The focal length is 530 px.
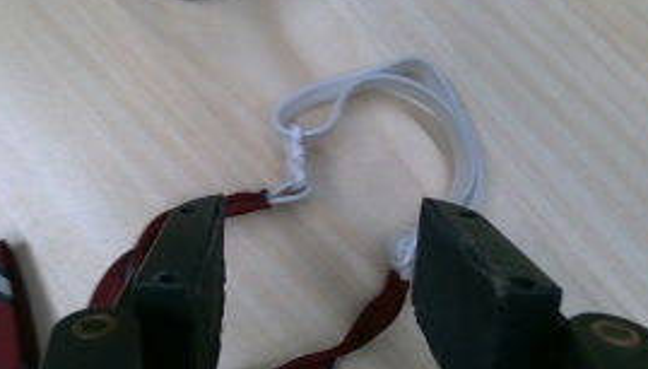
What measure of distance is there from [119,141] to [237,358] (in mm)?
74

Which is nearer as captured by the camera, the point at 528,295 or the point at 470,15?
the point at 528,295

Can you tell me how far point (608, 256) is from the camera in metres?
0.157

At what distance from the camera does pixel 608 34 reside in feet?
0.537

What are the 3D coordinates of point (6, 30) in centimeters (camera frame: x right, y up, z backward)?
(-10.0, 4.9, -15.6)

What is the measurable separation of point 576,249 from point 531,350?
0.311 feet

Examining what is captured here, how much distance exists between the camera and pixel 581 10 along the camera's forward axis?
0.538 ft

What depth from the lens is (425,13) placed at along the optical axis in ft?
0.532

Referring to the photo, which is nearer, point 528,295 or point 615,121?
point 528,295

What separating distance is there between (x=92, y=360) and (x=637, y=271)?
5.97 inches

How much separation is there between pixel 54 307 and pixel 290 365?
2.87 inches

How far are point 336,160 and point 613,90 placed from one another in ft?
0.272

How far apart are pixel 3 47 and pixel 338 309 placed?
5.18 inches

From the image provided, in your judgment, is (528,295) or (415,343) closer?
(528,295)

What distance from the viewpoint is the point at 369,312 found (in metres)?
0.152

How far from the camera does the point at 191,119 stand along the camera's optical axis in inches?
6.14

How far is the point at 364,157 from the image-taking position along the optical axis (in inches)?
6.18

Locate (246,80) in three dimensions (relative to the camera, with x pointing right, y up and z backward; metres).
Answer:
(-0.024, 0.031, -0.158)

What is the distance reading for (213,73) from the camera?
158mm

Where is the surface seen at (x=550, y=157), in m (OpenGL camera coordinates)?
(0.065, 0.008, -0.159)

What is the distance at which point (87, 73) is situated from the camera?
156 mm
